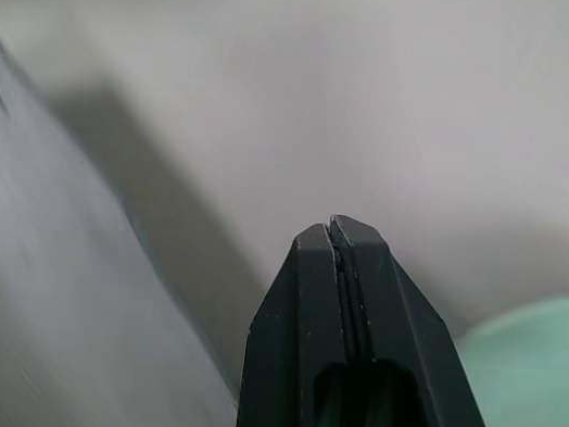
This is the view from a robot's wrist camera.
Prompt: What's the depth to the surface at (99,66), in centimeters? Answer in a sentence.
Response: From where the picture was taken, the surface at (99,66) is about 17 centimeters away.

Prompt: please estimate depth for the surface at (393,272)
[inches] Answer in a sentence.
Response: The surface at (393,272) appears at a camera distance of 3 inches.

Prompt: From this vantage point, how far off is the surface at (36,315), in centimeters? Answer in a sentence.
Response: The estimated depth of the surface at (36,315) from the camera is 13 centimeters.

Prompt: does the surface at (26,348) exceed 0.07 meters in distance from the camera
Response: Yes.

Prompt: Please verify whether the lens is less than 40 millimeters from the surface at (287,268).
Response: No.

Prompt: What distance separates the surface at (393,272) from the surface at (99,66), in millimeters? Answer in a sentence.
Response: In the real scene, the surface at (393,272) and the surface at (99,66) are separated by 153 millimeters, point to point.

